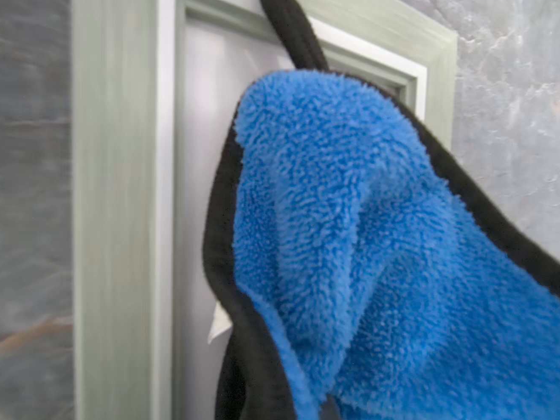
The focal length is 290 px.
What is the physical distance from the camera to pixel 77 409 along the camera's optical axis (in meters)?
0.082

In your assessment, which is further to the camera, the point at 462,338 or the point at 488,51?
the point at 488,51

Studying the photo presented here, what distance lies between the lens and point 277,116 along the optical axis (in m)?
0.071

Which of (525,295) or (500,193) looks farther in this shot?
(500,193)

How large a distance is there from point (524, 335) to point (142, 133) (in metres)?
0.116

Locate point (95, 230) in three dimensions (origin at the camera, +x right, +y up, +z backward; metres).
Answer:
(-0.053, -0.006, -0.081)

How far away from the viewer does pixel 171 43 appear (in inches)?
3.46

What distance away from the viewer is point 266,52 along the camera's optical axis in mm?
106

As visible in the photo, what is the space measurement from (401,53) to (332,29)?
0.140ft

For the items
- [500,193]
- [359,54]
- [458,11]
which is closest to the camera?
[359,54]

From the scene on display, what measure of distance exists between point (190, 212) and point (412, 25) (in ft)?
0.439

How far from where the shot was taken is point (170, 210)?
9.0 centimetres

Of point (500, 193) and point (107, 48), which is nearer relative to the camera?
point (107, 48)

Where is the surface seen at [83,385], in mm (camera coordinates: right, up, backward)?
(-57, -48, -81)

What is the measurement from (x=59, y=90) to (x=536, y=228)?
316 mm

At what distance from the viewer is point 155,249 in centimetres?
8.8

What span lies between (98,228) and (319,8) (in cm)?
10.7

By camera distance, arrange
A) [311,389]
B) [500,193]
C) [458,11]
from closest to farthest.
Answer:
[311,389] → [458,11] → [500,193]

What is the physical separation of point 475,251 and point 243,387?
0.080m

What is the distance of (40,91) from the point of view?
0.076 metres

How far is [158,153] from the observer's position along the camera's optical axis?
0.087 meters

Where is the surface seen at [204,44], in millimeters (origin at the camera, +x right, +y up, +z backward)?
(-25, 50, -96)

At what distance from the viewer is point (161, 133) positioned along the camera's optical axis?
8.8 centimetres
